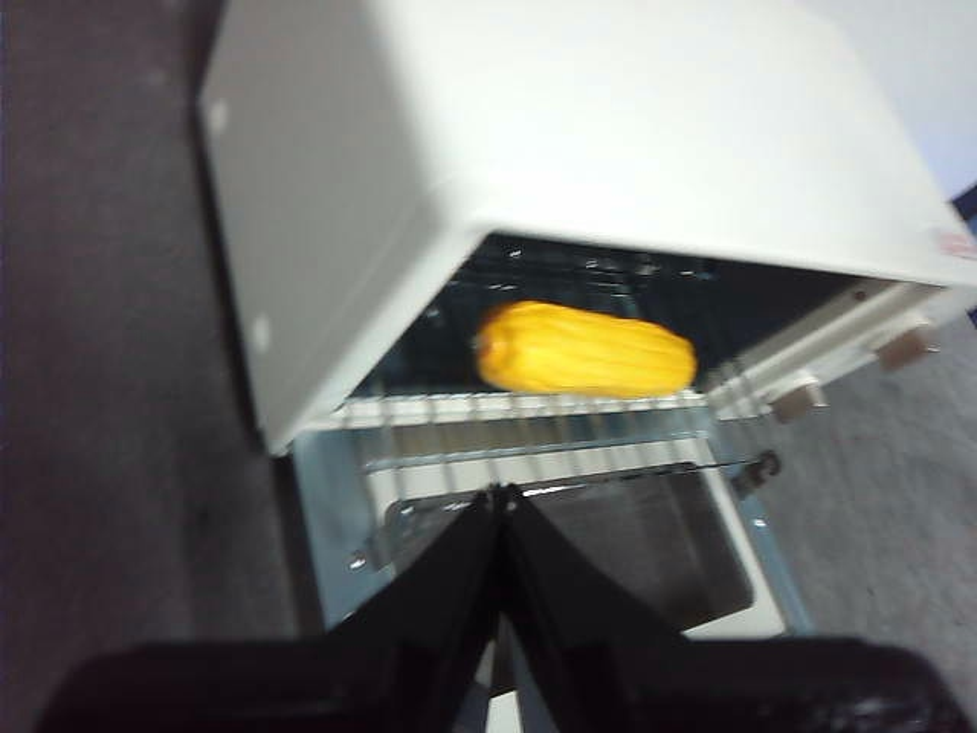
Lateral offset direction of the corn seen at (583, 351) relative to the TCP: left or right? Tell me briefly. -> Going by the photo, right.
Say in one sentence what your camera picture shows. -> My gripper is in front of an open toaster oven that has a piece of corn lying on its wire rack.
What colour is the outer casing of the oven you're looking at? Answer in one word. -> White
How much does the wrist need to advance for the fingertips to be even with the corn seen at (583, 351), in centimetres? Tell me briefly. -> 15.6cm from the fingertips.
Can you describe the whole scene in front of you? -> A white toaster oven sits on a dark grey surface with its glass-panelled door folded open, and a yellow ear of corn, apparently a toy, rests on the wire rack inside. My dark gripper reaches in from the bottom of the view, over the open door. The image is somewhat blurry.
